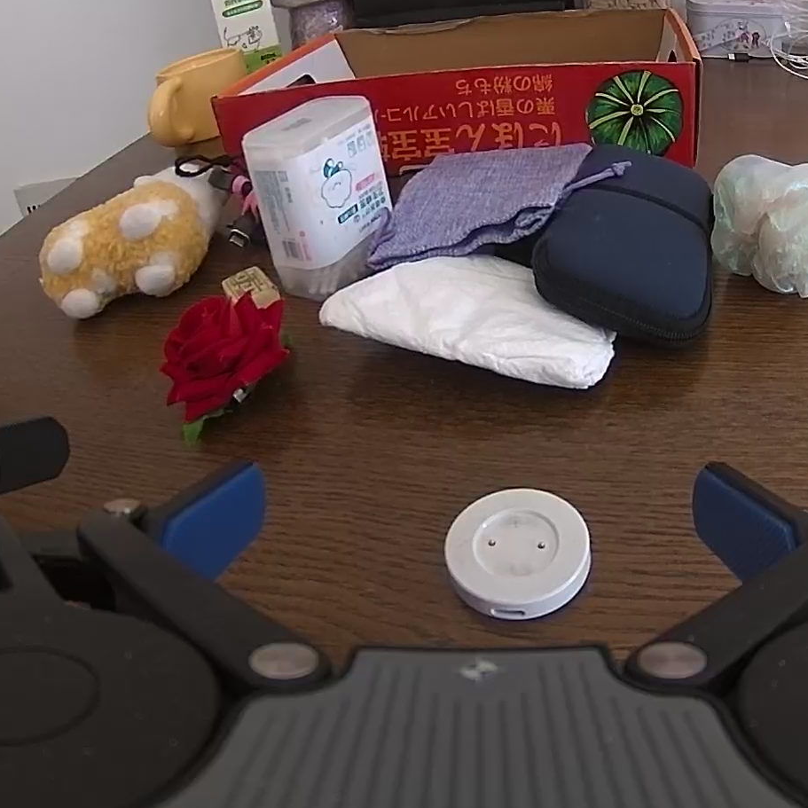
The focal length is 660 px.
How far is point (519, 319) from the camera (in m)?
0.246
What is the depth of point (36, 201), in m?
1.198
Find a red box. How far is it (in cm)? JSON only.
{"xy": [462, 106], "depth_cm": 39.3}
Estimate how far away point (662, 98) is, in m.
0.366
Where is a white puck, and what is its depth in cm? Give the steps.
Location: (519, 566)
Endpoints: (443, 555), (592, 555)
Size in the image = 592 - 443 = 149 px
True size ≈ 4.1 cm
Depth = focal length · true size / size in the image = 660 · 4.1 / 149 = 18.2 cm
